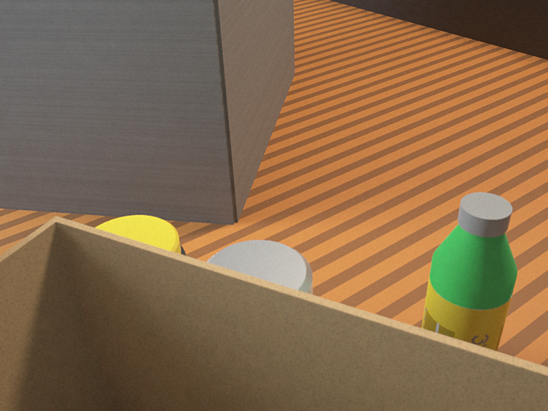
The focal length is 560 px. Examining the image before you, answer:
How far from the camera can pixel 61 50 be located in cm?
51.8

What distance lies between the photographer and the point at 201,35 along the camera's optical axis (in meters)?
0.488

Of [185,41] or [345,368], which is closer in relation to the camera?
[345,368]

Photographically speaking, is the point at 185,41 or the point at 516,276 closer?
the point at 516,276

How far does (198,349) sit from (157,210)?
31.0 cm

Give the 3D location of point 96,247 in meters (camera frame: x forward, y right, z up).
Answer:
(0.308, -0.097, -0.023)

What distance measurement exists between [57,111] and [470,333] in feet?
1.406

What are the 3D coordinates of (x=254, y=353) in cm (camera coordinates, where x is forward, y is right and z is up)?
(29.2, -1.0, -7.7)

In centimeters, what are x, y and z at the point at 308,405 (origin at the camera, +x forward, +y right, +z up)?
(29.4, 1.8, -10.4)

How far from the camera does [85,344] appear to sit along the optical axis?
360mm

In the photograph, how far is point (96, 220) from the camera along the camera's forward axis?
61.3 centimetres

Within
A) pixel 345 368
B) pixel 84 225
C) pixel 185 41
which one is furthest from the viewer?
pixel 185 41

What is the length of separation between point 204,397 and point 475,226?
192 mm

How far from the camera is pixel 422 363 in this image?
0.241m

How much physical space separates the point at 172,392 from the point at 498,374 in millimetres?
206

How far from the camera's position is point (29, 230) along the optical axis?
60.3cm

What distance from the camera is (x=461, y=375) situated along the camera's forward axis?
235 mm

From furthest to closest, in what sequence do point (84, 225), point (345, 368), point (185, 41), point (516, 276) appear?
point (185, 41) > point (516, 276) > point (84, 225) > point (345, 368)

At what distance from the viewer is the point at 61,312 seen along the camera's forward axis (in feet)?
1.093

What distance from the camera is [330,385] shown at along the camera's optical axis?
27.8cm

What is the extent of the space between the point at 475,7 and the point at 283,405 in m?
0.954

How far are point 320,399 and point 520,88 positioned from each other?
0.741 m

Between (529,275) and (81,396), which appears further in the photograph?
(529,275)
